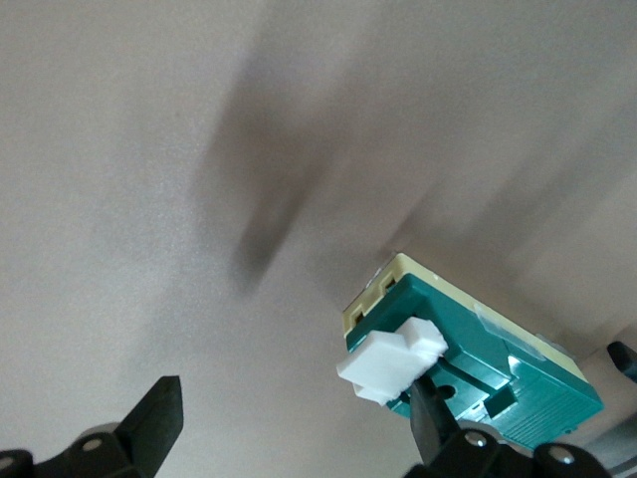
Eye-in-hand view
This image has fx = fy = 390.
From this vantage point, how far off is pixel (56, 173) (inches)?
Looks like 5.9 in.
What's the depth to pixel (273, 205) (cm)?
It's 15.6 cm away.
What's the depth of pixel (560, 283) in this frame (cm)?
It's roughly 17.5 cm from the lens.
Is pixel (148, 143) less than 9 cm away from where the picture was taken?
No.
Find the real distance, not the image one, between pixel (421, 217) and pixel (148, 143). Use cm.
Approximately 11.0 cm.
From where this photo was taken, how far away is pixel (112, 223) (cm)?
Pixel (112, 223) sits about 16.1 cm away.
